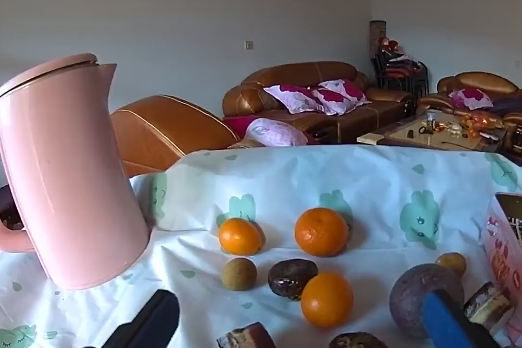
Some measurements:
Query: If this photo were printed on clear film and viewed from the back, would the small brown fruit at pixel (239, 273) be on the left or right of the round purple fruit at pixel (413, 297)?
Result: right
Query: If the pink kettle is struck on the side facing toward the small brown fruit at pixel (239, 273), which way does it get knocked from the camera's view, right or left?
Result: left
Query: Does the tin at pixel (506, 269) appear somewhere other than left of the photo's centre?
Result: yes
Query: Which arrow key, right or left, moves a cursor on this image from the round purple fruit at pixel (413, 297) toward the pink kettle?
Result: left
